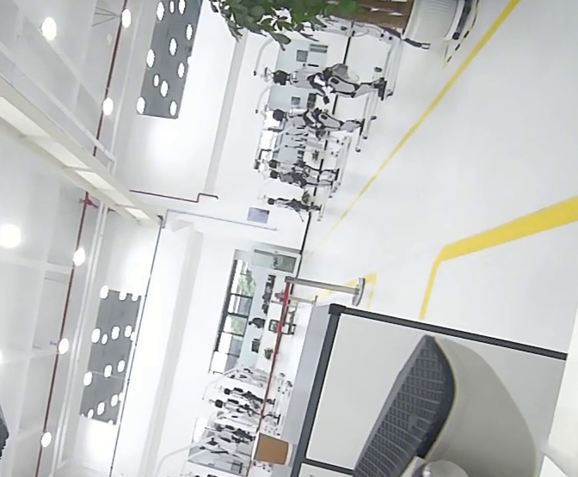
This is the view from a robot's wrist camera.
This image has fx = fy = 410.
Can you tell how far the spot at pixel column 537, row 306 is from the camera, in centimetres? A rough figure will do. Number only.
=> 181
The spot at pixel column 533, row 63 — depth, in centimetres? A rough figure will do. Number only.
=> 246
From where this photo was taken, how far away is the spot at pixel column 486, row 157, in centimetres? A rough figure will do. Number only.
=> 267
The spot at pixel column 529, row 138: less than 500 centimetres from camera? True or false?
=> true
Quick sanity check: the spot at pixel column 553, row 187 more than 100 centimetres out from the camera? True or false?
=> true
